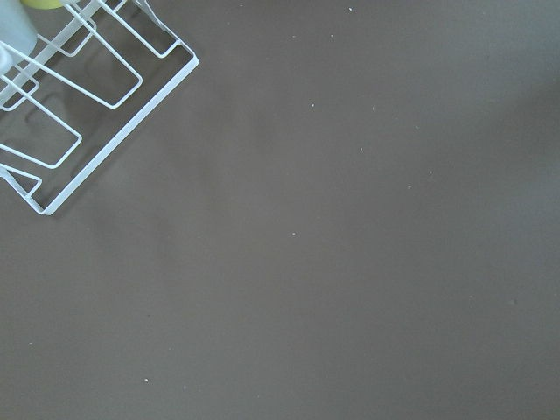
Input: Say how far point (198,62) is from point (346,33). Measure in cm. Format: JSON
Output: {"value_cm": 15.7}
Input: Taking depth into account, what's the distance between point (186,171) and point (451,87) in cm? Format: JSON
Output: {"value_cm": 27.8}
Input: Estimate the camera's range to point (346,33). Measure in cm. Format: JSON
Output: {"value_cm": 41.9}
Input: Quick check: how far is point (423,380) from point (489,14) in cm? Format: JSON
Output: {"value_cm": 36.7}
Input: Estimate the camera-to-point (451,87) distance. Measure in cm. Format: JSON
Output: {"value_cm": 40.6}
